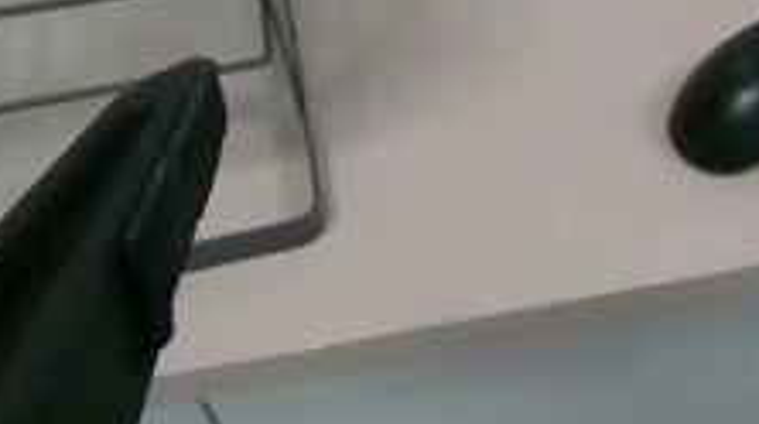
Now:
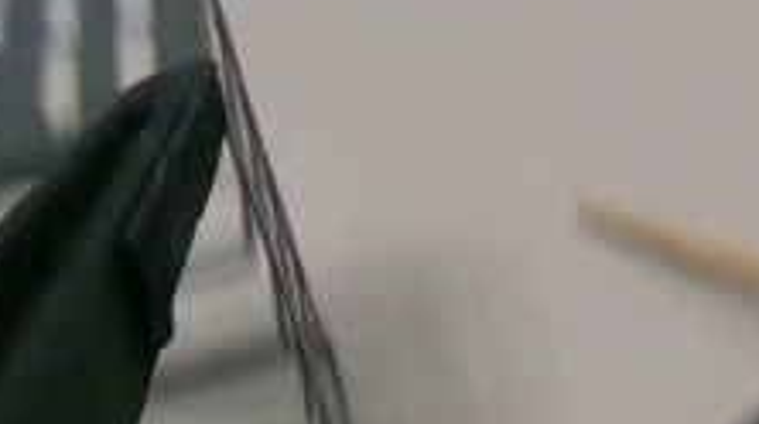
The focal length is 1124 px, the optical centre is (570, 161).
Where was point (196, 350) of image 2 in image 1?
out of view
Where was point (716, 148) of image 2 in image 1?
out of view
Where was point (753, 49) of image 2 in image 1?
out of view
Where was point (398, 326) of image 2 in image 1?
out of view
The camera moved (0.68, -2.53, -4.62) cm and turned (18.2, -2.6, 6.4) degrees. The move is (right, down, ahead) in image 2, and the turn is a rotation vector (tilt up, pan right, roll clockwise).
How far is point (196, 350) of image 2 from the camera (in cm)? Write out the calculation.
In image 1: out of view, so can't triangulate
Depth ≈ 46.7 cm
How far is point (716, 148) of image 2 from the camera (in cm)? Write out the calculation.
In image 1: out of view, so can't triangulate
Depth ≈ 55.9 cm
